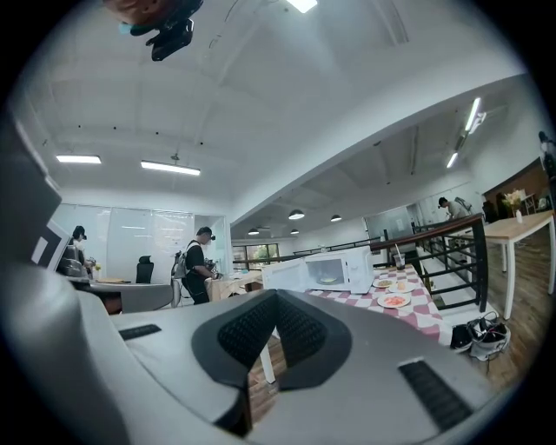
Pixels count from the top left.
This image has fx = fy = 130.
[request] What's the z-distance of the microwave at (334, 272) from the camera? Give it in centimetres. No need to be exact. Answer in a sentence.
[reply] Relative to the camera, the microwave at (334, 272) sits at a depth of 99cm.
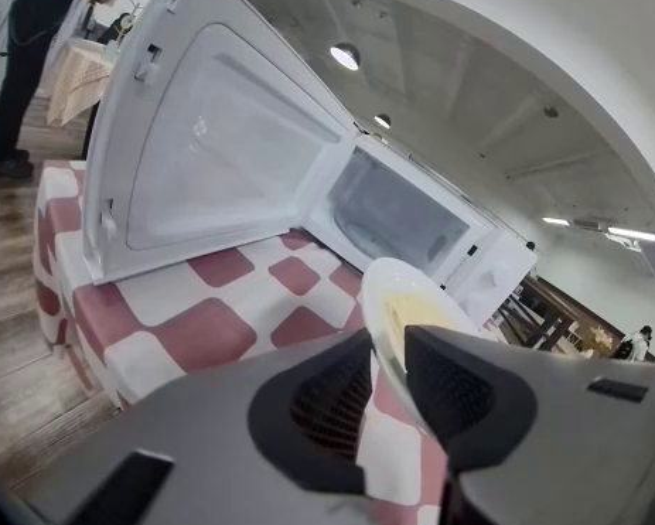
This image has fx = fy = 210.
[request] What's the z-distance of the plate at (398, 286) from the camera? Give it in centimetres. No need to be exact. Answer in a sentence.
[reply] Relative to the camera, the plate at (398, 286) sits at a depth of 16cm.
